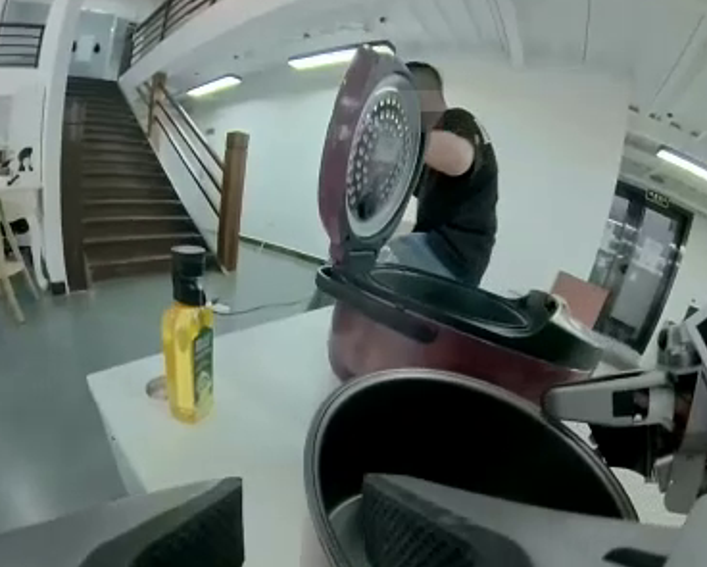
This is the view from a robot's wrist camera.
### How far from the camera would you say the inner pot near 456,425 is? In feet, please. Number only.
0.8

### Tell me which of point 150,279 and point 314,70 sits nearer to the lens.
point 150,279

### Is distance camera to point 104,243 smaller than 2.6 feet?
nope

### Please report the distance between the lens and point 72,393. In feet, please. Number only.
2.7

